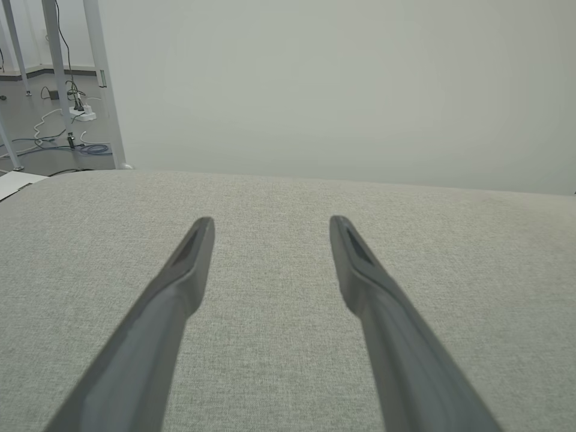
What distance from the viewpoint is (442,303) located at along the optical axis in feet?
0.88

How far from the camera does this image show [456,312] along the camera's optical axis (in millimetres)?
264

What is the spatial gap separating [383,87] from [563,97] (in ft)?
1.29

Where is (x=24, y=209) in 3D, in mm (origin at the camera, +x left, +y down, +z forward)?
(324, -7, 323)

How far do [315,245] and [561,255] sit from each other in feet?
0.95

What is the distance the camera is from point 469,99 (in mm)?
635

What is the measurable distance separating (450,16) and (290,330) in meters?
0.63

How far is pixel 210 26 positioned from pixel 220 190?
13.93 inches

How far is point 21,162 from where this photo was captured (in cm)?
110.4

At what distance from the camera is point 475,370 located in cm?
22.4

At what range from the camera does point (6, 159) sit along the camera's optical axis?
3.598ft

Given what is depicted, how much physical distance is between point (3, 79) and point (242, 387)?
3124mm

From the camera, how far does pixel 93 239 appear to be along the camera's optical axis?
0.28m

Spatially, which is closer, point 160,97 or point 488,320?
point 488,320

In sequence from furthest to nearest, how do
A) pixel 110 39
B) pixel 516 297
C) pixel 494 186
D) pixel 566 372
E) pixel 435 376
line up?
pixel 494 186 → pixel 110 39 → pixel 516 297 → pixel 566 372 → pixel 435 376

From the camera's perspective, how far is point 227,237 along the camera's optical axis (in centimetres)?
30.4

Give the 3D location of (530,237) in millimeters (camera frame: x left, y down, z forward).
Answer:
(-299, 26, 381)

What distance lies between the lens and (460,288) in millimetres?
287

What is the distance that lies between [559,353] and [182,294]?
1.015 feet

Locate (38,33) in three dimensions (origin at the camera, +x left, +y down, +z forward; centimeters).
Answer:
(203.4, -149.2, 207.4)

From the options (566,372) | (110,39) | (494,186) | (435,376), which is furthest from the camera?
(494,186)

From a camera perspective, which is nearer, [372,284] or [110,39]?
[372,284]
